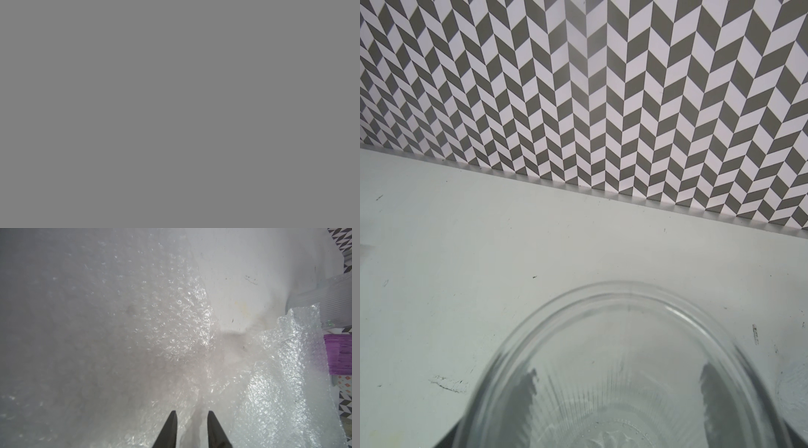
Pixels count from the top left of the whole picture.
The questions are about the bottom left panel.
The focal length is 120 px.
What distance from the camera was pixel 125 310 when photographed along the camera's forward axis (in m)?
0.112

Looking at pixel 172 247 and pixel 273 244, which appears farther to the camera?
pixel 273 244

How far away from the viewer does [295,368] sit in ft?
0.692

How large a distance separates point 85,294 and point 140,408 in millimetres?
111

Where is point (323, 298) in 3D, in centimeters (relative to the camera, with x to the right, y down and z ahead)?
(29.7, -8.4, 25.6)

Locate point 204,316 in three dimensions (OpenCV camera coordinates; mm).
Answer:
(30, -31, 162)

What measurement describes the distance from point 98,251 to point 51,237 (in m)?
0.029

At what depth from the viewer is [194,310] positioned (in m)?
0.154

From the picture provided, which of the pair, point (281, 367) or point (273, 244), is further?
point (273, 244)

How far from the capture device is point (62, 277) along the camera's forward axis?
0.096 meters

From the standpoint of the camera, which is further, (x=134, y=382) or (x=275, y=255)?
(x=275, y=255)

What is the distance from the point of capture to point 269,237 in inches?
9.78

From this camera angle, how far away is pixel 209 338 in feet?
0.527

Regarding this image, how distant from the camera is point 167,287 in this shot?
130 millimetres

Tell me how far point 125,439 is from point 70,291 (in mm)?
134

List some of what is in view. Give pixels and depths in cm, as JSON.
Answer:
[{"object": "bubble wrap", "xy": [171, 323], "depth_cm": 13.3}]

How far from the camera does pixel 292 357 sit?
210mm

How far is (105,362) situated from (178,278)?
10.8 centimetres
